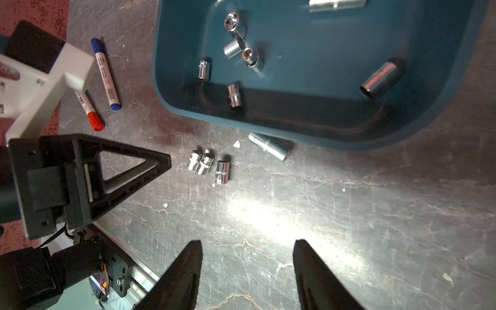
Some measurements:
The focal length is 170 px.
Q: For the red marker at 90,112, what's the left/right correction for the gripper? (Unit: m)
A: 0.314 meters to the left
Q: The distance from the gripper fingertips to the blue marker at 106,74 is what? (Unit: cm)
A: 39.6 centimeters
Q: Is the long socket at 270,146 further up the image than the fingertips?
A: Yes
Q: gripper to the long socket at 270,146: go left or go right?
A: Right
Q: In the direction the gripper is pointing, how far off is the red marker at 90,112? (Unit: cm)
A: 28.1 centimeters
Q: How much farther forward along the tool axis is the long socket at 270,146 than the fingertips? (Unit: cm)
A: 10.8 centimeters
